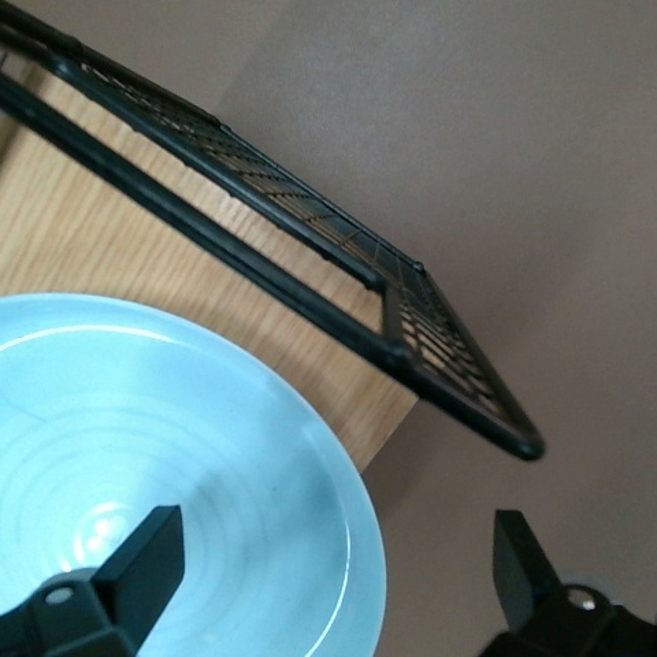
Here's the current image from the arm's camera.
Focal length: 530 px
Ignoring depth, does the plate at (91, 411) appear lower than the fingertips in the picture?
No.

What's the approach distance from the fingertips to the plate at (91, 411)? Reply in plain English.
Looking down the gripper's axis, the fingertips are behind the plate at (91, 411) by 1.0 centimetres.

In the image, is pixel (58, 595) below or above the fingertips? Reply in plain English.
In the image, pixel (58, 595) is below the fingertips.

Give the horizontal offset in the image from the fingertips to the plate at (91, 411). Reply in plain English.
Centering the tool tip on the plate at (91, 411) calls for a sideways translation of 8.2 centimetres left.

